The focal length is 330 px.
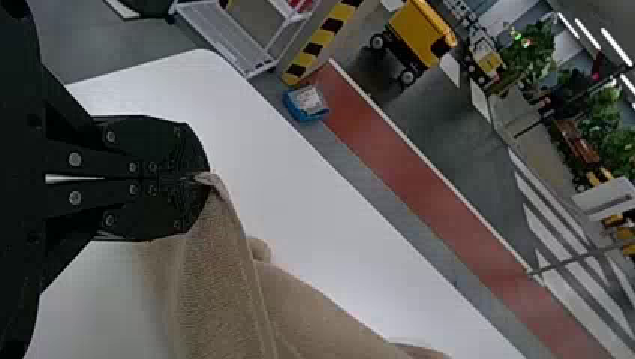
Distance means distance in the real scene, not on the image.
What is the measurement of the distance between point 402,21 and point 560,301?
11.038 ft

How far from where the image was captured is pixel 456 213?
2.83 metres

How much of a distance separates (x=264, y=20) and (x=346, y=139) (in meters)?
0.95

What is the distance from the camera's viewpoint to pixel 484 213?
3.27 meters

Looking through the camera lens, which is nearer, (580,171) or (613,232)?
(613,232)

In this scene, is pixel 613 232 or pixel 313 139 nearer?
pixel 313 139

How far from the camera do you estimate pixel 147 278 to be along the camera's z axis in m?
0.28

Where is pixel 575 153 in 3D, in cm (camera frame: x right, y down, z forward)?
(639.3, -61.7, 794.7)

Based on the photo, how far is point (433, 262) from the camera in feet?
7.06

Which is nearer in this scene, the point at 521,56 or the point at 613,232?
the point at 613,232

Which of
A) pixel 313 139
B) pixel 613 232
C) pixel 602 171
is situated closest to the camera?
pixel 313 139

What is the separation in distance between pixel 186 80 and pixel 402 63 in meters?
3.94

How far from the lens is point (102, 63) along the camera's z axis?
1.37 meters

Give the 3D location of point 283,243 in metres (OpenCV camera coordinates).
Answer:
(-0.043, 0.082, 0.411)

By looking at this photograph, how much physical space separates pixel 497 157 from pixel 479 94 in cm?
285.1

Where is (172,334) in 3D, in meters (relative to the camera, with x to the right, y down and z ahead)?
(-0.119, 0.129, 0.265)

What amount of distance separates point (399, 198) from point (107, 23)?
6.521 feet

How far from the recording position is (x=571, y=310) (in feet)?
10.68

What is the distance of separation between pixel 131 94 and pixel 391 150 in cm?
246.8

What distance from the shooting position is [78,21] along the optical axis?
1414 mm

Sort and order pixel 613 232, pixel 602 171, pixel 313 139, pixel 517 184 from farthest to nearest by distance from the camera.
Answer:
pixel 602 171, pixel 613 232, pixel 517 184, pixel 313 139

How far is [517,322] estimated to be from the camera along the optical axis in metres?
2.44

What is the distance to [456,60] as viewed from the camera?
7.59m
